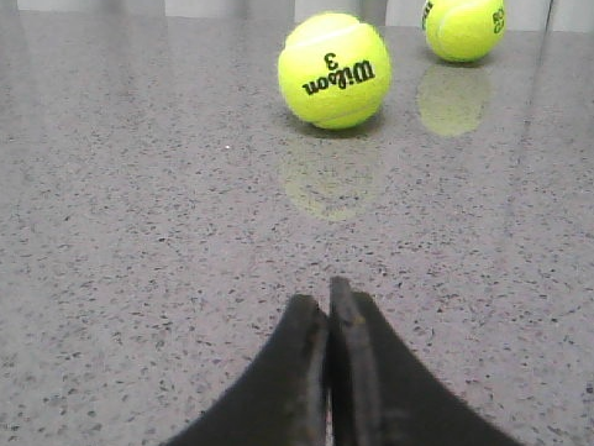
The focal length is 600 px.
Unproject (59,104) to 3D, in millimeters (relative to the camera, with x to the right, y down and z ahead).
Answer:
(-166, -83, 433)

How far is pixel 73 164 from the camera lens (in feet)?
1.138

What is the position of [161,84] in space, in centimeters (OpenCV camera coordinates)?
(-10.4, -10.7, 46.9)

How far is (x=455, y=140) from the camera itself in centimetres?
36.9

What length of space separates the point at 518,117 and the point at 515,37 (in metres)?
0.228

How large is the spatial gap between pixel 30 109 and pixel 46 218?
163 millimetres

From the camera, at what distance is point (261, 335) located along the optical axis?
0.219 metres

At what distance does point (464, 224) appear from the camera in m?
0.284

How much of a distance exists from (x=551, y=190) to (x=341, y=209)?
11.2 cm

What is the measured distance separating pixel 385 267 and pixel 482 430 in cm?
18.4

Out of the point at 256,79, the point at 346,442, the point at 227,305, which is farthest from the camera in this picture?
the point at 256,79

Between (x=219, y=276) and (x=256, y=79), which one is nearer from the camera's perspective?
(x=219, y=276)

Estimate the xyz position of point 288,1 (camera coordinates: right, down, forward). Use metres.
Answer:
(-0.009, -0.230, 0.623)

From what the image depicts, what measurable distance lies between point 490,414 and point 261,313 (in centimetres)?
8.8

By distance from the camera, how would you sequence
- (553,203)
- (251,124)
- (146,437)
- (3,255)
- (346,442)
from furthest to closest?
(251,124)
(553,203)
(3,255)
(146,437)
(346,442)

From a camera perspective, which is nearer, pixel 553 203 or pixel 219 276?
pixel 219 276

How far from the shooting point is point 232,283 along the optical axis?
246mm

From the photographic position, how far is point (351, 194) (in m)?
0.312

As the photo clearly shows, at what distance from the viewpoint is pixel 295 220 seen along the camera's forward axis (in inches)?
11.41

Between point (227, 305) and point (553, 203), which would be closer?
point (227, 305)

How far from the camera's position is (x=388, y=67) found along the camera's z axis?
0.361 metres

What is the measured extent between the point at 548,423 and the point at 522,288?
0.222 feet

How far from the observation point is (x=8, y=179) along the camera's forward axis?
0.330m
